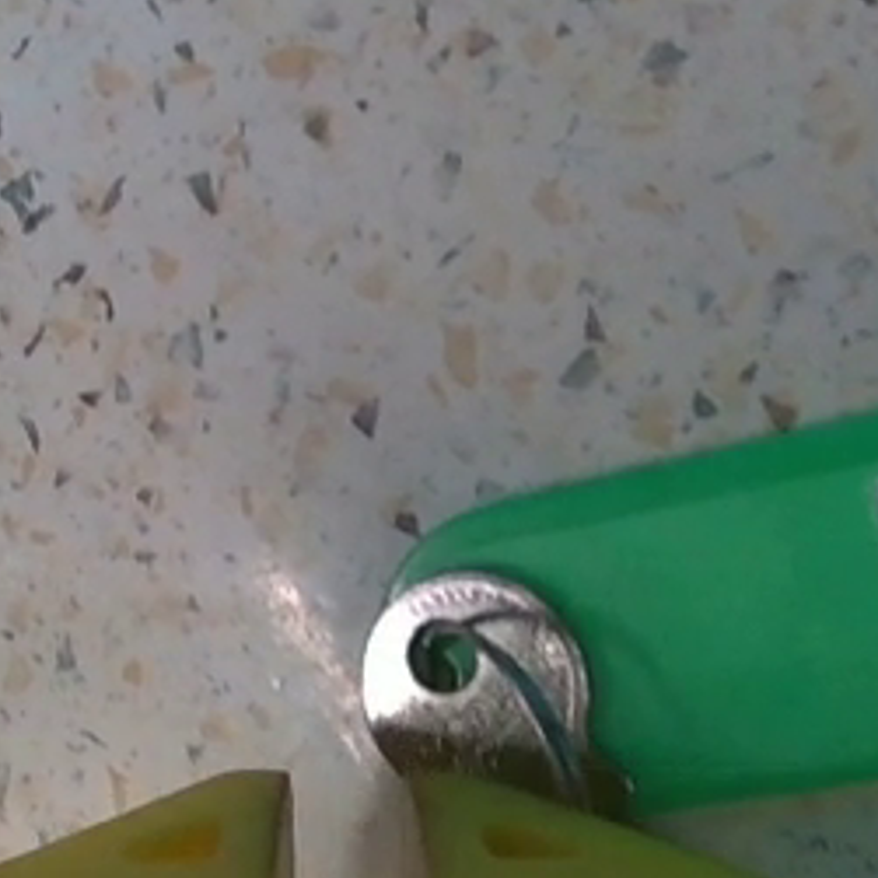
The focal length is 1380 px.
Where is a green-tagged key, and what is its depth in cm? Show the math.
Location: (876, 596)
Opposite edges: (741, 446), (810, 789)
Apparent span = sqrt((810 - 741)**2 + (789 - 446)**2) = 350 px
Physical span ~ 2.2 cm
Distance from the camera = focal length * physical span / apparent span = 1380 * 2.2 / 350 = 8.7 cm
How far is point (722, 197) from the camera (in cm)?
9.3
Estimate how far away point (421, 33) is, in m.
0.10
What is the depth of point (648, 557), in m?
0.09
